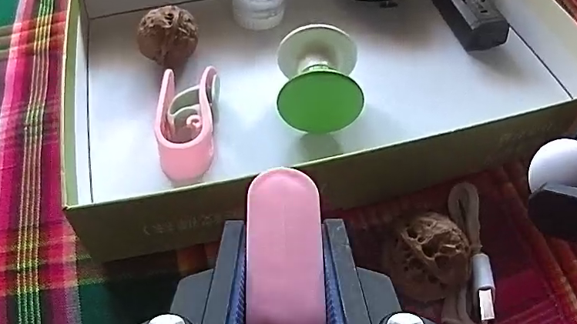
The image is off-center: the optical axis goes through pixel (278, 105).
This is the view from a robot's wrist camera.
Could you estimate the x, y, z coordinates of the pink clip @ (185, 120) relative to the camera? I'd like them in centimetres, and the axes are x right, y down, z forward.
(-3.7, 0.3, 17.9)
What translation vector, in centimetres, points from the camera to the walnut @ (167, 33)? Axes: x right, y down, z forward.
(-4.9, -3.5, 20.0)
